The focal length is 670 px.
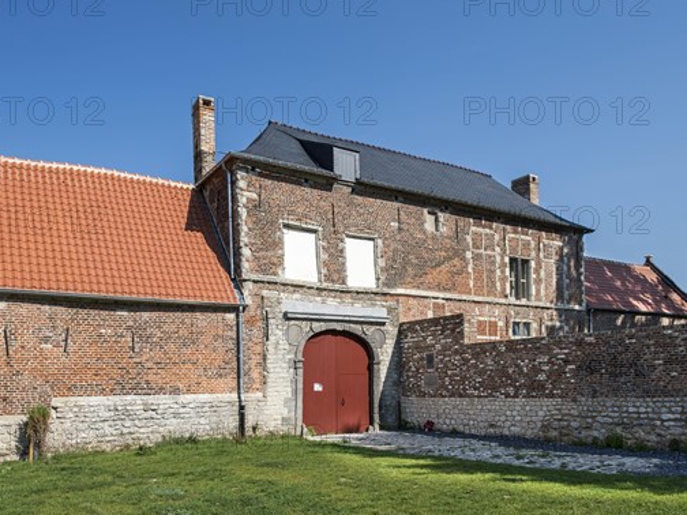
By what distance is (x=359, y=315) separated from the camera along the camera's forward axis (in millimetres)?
17973

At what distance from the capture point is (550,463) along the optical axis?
11245mm

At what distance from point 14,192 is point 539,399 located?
12877 mm

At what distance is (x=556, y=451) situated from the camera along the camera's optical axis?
13.1m

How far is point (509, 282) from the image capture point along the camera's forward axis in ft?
71.6

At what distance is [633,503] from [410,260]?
12.3 m

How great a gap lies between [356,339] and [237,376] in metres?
3.85

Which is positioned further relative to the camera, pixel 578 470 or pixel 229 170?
pixel 229 170

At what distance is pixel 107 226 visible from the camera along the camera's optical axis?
15.7 m

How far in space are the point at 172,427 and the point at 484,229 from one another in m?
11.7

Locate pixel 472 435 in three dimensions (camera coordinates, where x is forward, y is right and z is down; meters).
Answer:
(16.69, 3.21, 4.43)

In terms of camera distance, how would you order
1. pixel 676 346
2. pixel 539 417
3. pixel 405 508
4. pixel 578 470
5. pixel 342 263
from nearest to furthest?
pixel 405 508 < pixel 578 470 < pixel 676 346 < pixel 539 417 < pixel 342 263

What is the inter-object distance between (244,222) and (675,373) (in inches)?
391

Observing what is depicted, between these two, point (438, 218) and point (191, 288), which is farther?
point (438, 218)

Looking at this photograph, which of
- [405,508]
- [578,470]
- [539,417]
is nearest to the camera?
[405,508]

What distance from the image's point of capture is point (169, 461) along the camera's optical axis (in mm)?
11830

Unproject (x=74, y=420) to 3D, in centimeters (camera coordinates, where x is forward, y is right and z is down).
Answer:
(1344, -550, 333)

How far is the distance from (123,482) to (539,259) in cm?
1672

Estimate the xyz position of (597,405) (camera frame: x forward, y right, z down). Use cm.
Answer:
(1412, 533, 310)

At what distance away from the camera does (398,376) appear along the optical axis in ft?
61.8

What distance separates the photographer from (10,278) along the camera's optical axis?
520 inches

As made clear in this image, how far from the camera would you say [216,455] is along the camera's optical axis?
492 inches
